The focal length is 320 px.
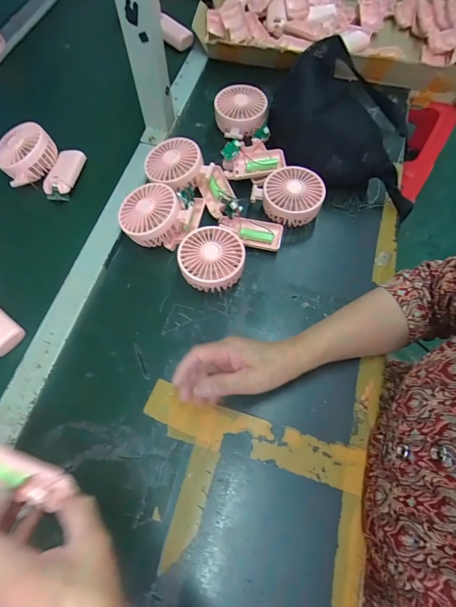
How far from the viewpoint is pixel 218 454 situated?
0.351 meters

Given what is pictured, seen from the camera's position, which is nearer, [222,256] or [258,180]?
[222,256]

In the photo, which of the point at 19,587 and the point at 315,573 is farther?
the point at 315,573

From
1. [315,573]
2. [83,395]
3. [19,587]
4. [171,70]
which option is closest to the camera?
[19,587]

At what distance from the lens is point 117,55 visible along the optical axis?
47.0 cm

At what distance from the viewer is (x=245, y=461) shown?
13.69 inches

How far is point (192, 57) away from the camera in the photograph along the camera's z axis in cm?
66.4

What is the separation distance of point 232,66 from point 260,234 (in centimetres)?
42.9

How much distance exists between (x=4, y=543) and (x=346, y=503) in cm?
30.9

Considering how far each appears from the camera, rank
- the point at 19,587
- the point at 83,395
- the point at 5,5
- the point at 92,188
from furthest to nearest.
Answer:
1. the point at 5,5
2. the point at 92,188
3. the point at 83,395
4. the point at 19,587

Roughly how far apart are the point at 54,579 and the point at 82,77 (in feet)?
2.021

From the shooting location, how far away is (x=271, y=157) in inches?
20.19

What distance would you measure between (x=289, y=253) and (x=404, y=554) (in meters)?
0.360

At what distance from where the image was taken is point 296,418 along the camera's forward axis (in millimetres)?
367

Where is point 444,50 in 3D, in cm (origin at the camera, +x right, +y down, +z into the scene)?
(43.7, -50.9, 66.1)

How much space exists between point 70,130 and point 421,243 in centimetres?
146.1

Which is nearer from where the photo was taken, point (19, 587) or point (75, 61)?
point (19, 587)

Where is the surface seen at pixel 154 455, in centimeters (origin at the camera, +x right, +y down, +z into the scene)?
(-8.3, 17.3, 35.2)

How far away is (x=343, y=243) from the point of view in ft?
1.570

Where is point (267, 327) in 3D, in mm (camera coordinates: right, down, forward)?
(52, 33, 415)

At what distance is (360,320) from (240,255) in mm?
168

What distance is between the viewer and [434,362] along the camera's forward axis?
288 mm

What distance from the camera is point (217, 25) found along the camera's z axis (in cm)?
67.1
